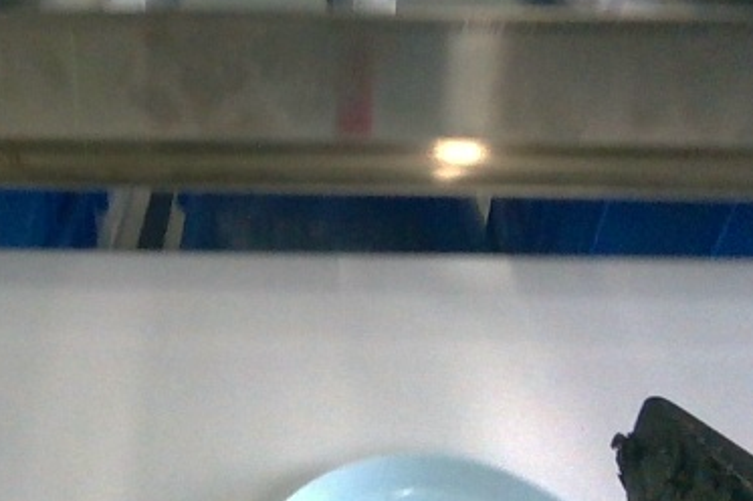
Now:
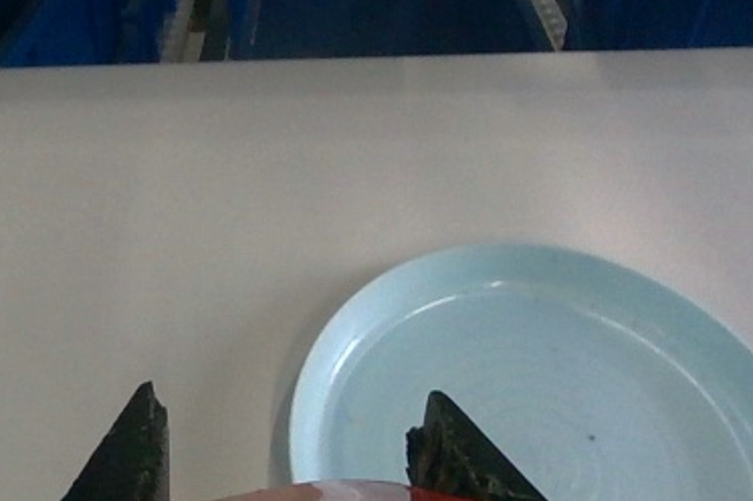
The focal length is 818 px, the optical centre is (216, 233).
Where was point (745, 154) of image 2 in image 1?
[640, 365]
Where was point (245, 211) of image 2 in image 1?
[186, 405]
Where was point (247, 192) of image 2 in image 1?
[188, 386]
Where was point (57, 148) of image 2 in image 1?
[10, 332]
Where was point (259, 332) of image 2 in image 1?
out of view
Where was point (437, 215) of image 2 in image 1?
[364, 416]
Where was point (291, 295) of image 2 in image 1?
[226, 495]
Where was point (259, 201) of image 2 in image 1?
[200, 395]
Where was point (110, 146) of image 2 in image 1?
[60, 332]
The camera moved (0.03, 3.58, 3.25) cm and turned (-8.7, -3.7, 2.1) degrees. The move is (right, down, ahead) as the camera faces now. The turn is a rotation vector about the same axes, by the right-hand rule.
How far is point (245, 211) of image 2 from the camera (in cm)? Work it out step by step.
In image 1: (186, 405)
Lens distortion: small
With the camera's turn undone = (186, 405) rotated by (8.7, 3.7, -2.1) degrees = (243, 278)
Shift in y = 278 − 211 = 67 px
Pixels from centre = 278 − 233 = 45 px
Depth = (focal length × move down − pixels from centre × move ahead) ÷ shift = (818 × 3.58 − 45 × 3.25) ÷ 67 = (2928.44 − 146.25) ÷ 67 = 2782.19 ÷ 67 = 41.5 cm
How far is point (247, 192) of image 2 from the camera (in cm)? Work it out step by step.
In image 1: (188, 386)
Lens distortion: small
With the camera's turn undone = (188, 386) rotated by (8.7, 3.7, -2.1) degrees = (244, 260)
Shift in y = 260 − 192 = 68 px
Pixels from centre = 260 − 233 = 27 px
Depth = (focal length × move down − pixels from centre × move ahead) ÷ shift = (818 × 3.58 − 27 × 3.25) ÷ 68 = (2928.44 − 87.75) ÷ 68 = 2840.69 ÷ 68 = 41.8 cm
